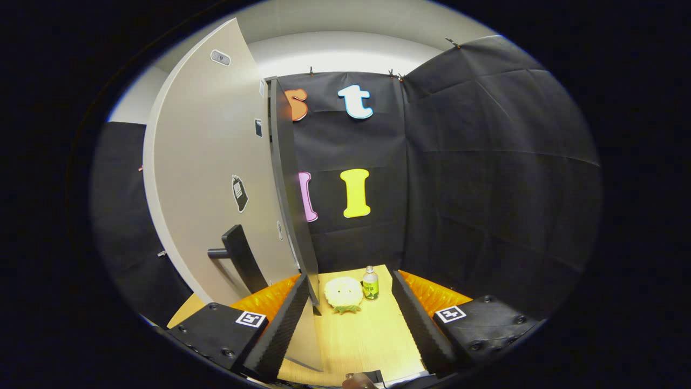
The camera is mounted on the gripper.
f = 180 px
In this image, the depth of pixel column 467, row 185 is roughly 63.5 centimeters.
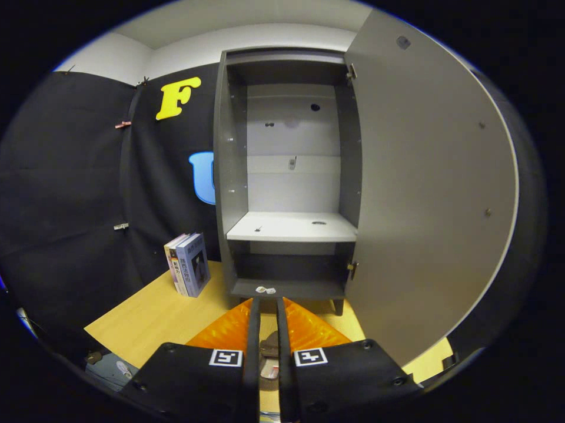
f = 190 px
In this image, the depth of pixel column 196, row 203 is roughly 88.3 centimeters.
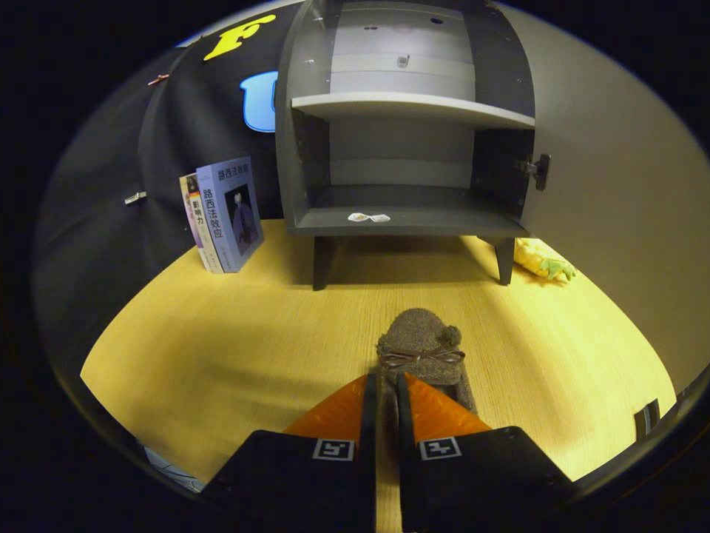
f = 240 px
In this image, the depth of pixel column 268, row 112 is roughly 54.2 centimeters.
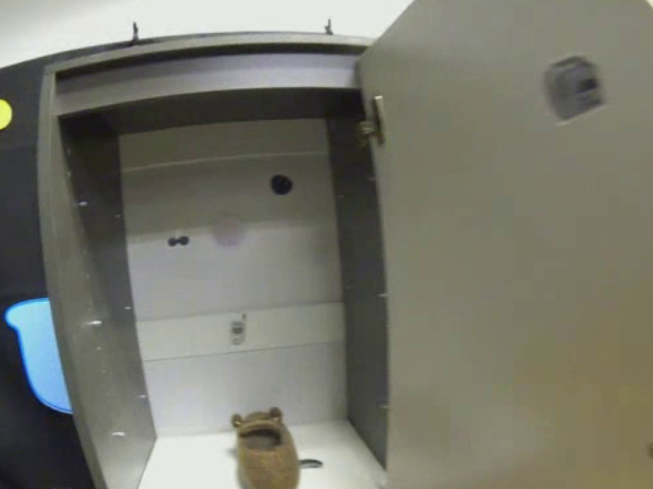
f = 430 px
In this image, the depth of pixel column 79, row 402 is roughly 36.7 centimeters.
